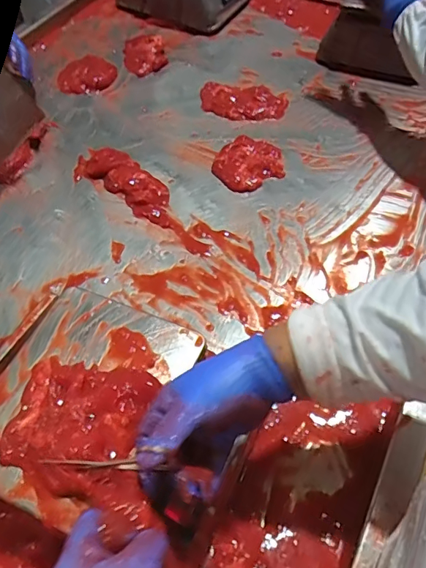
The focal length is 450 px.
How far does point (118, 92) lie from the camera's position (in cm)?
96.6

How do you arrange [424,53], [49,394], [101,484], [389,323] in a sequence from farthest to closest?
[424,53] > [49,394] > [101,484] > [389,323]

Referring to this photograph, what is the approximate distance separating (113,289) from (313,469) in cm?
38.3

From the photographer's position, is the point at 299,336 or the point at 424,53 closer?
the point at 299,336

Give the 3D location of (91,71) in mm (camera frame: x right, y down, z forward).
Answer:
(-255, -447, 949)

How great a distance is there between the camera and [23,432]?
439 millimetres

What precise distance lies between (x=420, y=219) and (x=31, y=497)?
66.6 cm

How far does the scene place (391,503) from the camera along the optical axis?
0.465 metres

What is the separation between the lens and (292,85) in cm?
95.0

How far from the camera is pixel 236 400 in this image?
14.88 inches

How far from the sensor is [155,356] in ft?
1.596

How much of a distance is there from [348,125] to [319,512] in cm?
68.6

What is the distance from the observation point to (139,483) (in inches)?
15.05

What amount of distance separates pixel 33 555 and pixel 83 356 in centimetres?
21.2

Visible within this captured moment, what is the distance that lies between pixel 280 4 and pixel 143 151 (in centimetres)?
59.2

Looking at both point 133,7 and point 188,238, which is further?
point 133,7

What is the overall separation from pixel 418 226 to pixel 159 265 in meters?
0.419

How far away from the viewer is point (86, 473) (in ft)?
1.319

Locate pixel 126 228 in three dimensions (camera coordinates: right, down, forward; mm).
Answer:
(-148, -96, 772)

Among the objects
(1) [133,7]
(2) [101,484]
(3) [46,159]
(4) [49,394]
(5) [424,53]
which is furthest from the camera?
(1) [133,7]

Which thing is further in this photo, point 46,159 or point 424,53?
point 46,159

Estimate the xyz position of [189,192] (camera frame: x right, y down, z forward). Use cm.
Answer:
(-4.2, -16.2, 80.2)

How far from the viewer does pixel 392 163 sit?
0.797 metres
